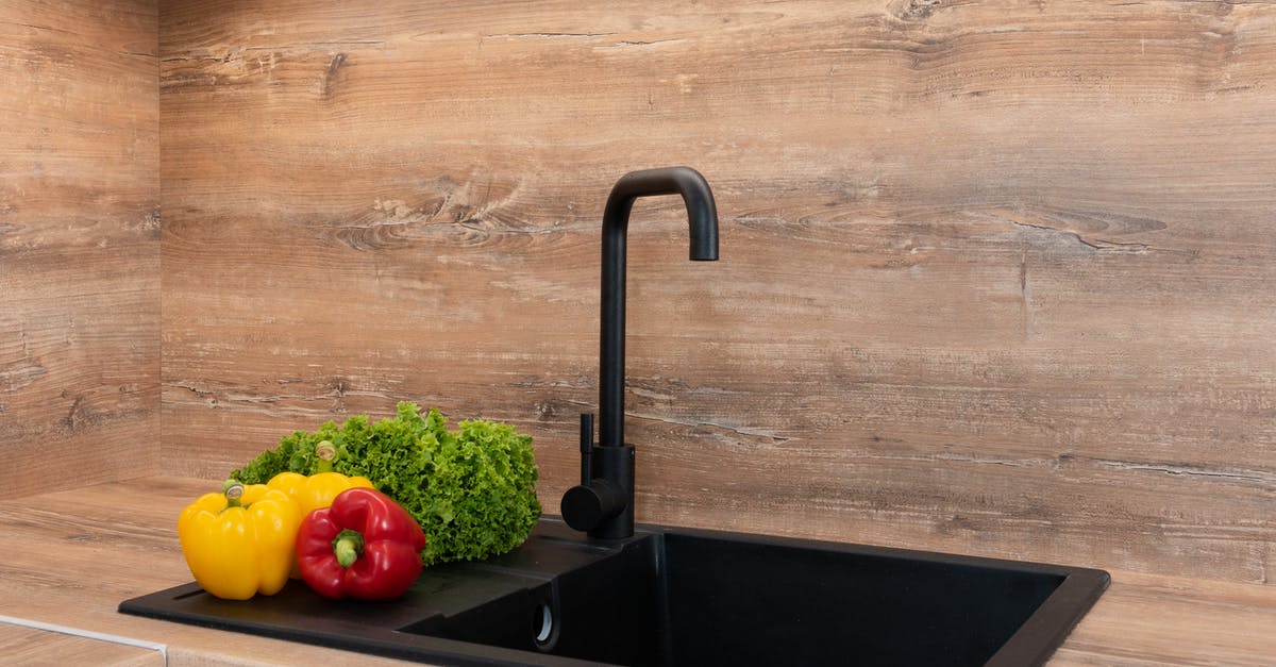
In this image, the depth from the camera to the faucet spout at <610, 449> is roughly 155.4 cm.
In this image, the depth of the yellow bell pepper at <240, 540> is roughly 133.5 cm.
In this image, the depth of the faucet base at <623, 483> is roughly 155.4 cm.
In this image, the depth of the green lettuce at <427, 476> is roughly 145.3 cm.
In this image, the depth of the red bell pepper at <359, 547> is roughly 134.6 cm.
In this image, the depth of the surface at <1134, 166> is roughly 146.2 cm.
